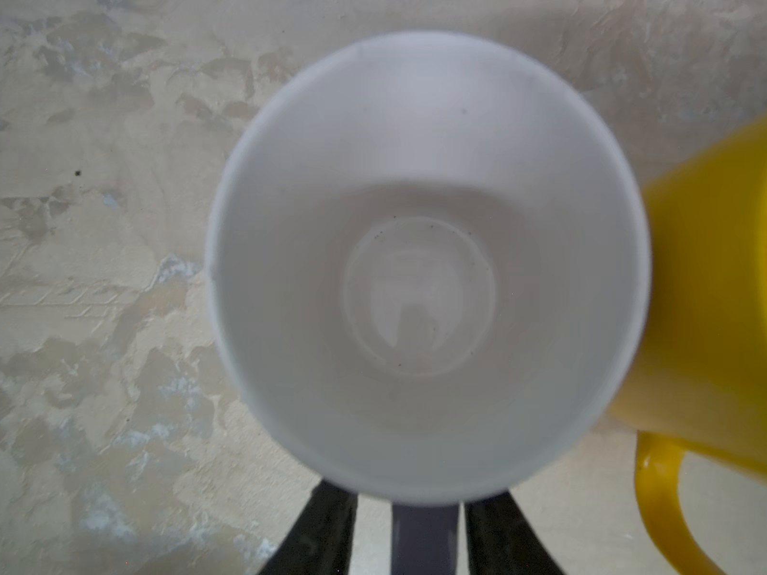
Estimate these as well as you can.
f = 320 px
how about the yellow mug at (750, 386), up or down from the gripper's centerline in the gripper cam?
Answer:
up
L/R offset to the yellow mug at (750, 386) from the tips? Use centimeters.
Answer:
5.7 centimetres right
